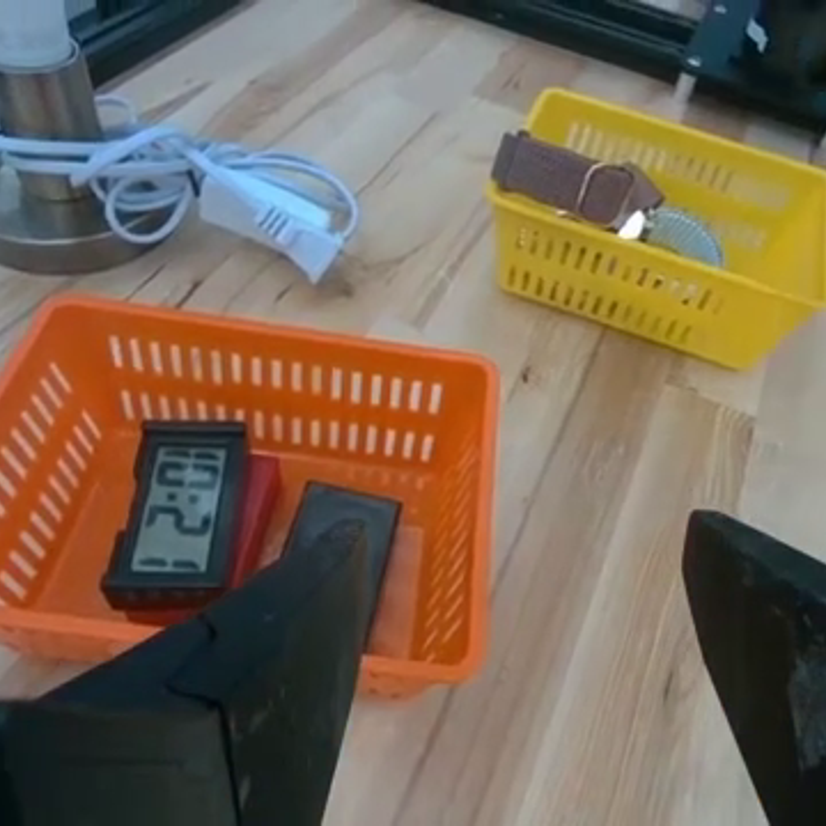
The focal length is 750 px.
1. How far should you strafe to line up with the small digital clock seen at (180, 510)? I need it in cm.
10.1 centimetres left
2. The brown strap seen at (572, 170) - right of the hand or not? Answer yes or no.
yes
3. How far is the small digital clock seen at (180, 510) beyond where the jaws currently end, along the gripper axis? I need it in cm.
11.2 centimetres
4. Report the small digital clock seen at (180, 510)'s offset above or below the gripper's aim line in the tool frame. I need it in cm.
5.0 centimetres down
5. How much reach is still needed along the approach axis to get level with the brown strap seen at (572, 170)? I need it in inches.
9.3 inches
